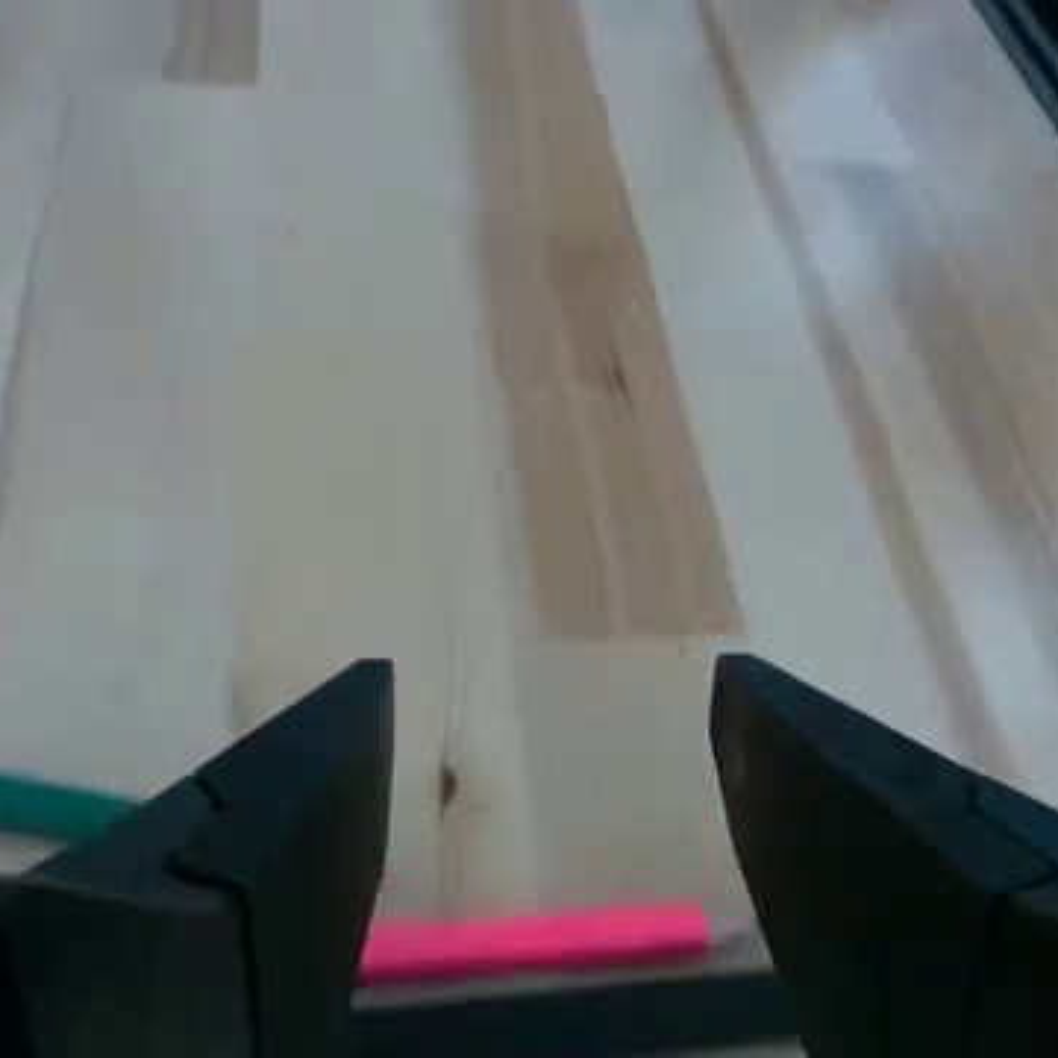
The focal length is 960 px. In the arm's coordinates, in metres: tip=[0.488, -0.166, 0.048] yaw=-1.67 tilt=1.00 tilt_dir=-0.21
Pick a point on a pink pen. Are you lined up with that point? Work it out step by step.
Pink pen: pixel (536, 941)
Spot straight below the gripper: (491, 847)
Offset right in the picture ≈ 0.006 m
Offset up in the picture ≈ -0.014 m
Picture right, in the arm's axes = (cos(yaw), sin(yaw)) = (cos(-1.67), sin(-1.67)) = (-0.099, -0.995)
Picture up, in the arm's axes = (-sin(yaw), cos(yaw)) = (0.995, -0.099)
Move = offset right × picture right + offset up × picture up = 0.006 × (-0.099, -0.995) + (-0.014) × (0.995, -0.099) = (-0.015, -0.005) m
New position = tip + move = (0.488, -0.166) + (-0.015, -0.005) = (0.473, -0.171) m
Length of the move = √((-0.015)² + (-0.005)²) = 0.016 m
Lined up (within 0.02 m)? 0.016 < 0.02, so yes
